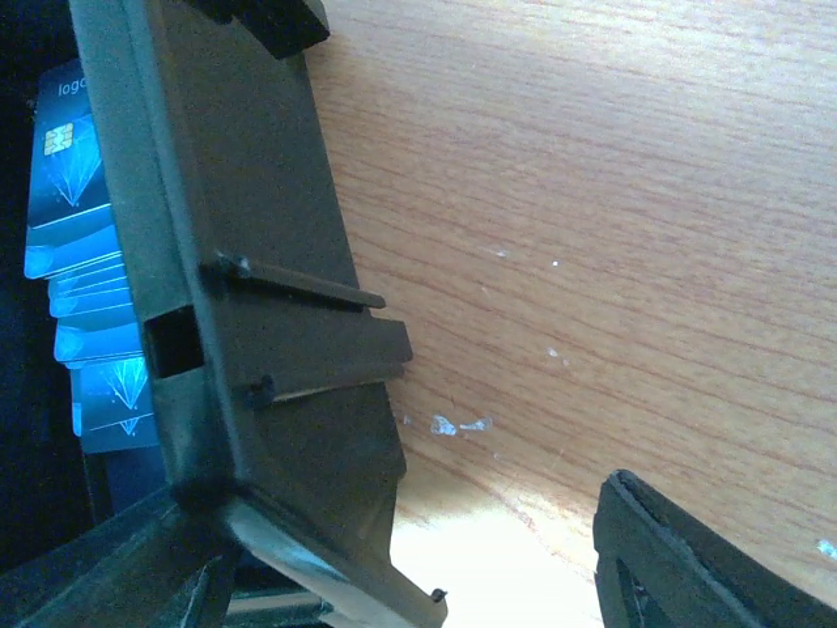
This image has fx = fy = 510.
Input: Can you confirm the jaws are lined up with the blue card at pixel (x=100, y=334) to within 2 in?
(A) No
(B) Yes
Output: (A)
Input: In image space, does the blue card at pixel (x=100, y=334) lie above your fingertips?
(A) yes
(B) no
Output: (A)
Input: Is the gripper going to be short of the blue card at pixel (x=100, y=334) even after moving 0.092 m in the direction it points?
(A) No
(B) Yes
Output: (A)
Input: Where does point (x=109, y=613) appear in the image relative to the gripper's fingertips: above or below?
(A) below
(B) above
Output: (A)
